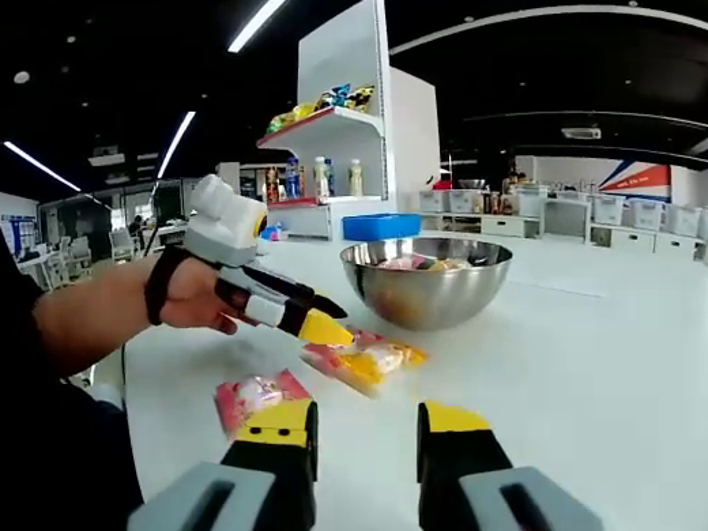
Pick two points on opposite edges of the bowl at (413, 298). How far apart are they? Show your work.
Real size ~ 15.3 cm
Edge pixels: (351, 283), (501, 283)
Apparent size = 501 - 351 = 150 px
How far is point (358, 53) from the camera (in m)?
1.203
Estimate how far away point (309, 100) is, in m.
1.525
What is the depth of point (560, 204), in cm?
186.1
